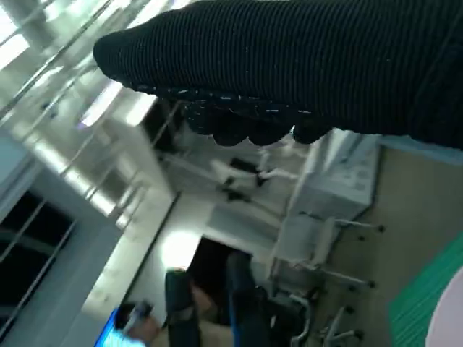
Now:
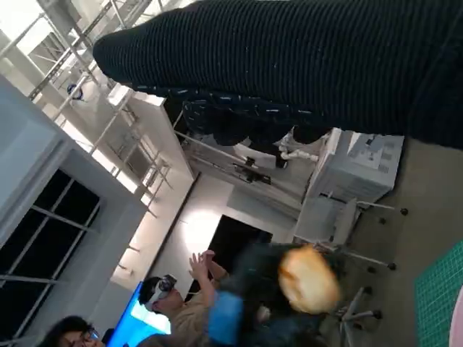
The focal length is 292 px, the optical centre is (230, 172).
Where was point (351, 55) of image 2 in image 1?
on the gripper
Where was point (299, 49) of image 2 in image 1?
on the gripper
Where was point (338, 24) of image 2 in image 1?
on the gripper
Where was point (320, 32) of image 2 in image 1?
on the gripper
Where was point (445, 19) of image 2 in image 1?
on the gripper
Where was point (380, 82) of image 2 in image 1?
on the gripper
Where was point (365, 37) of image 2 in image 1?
on the gripper
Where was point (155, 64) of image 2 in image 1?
on the gripper
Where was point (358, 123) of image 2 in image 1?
on the gripper
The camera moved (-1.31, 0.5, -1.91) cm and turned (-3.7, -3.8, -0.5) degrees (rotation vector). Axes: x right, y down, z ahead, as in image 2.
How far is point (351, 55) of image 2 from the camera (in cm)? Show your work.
Match in image 1: it moves with the camera, so can't triangulate
Estimated depth ~ 6.7 cm
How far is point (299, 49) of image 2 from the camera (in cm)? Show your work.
Match in image 1: it moves with the camera, so can't triangulate
Estimated depth ~ 7.1 cm
